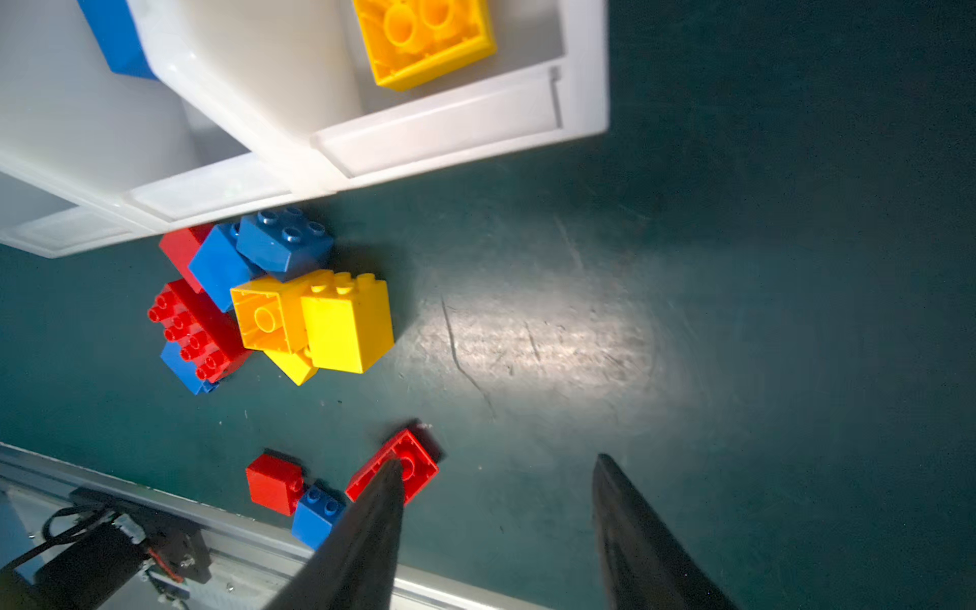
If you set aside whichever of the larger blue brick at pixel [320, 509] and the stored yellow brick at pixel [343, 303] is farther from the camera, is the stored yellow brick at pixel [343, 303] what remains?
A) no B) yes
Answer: B) yes
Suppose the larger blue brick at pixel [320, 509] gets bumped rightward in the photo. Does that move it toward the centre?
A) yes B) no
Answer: A) yes
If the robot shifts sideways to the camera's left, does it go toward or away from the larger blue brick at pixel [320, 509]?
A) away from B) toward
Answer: B) toward
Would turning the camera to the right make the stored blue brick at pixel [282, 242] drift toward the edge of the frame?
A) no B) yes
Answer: B) yes
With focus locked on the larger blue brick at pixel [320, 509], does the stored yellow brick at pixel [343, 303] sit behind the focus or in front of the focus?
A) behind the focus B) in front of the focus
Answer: B) in front of the focus
